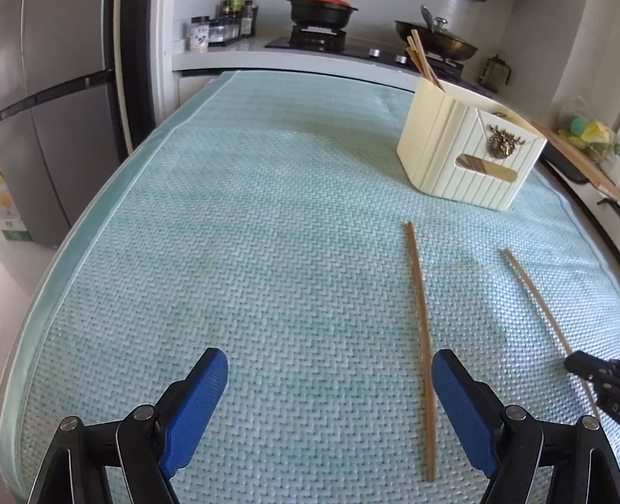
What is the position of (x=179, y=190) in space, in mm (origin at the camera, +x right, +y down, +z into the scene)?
(-138, -67, 284)

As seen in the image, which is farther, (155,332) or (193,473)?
(155,332)

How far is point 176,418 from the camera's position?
2.67 inches

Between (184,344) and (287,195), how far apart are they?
177mm

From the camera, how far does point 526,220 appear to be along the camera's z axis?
0.338m

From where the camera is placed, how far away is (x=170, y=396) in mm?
77

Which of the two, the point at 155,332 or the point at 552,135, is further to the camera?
the point at 552,135

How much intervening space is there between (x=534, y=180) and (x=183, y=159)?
642 millimetres

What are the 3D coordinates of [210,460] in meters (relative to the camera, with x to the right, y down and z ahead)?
(-0.057, 0.112, 0.124)

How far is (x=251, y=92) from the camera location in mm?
530

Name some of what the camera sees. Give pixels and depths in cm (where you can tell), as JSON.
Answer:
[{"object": "teal mat", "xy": [259, 254], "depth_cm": 23.5}, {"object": "fridge", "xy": [37, 102]}, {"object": "pan", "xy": [439, 43], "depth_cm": 71.7}, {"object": "holder", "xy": [468, 154], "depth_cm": 28.4}, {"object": "red-lidded pot", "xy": [321, 7]}]

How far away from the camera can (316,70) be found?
0.673 metres

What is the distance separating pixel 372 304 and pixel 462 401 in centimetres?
13.6

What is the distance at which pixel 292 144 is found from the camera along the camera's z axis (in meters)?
0.374

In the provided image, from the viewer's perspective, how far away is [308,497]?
0.379 feet

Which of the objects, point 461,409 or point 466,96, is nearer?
point 461,409

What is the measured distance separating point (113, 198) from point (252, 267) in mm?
190

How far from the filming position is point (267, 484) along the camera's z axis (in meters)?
0.119
